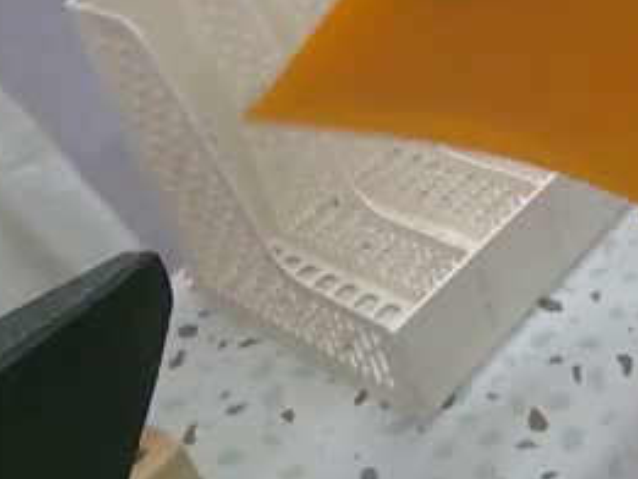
Prompt: How much farther than pixel (431, 23) is pixel (201, 370) from the camera? Answer in a sentence.
Response: Along the optical axis, pixel (201, 370) is offset behind pixel (431, 23) by 15.8 inches.

Prompt: How much farther than pixel (624, 45) is pixel (167, 18) from the camera? Answer in a sentence.
Response: Along the optical axis, pixel (167, 18) is offset behind pixel (624, 45) by 13.1 inches.

Prompt: How much depth separates pixel (213, 169) from pixel (223, 142)? Answer in a sentence.
Response: Taking pixel (213, 169) as the reference, pixel (223, 142) is farther away by 4.7 inches.

Prompt: Compute the depth of pixel (243, 243) in camera coordinates. Answer in a sentence.
Response: Pixel (243, 243) appears at a camera distance of 27.7 inches.

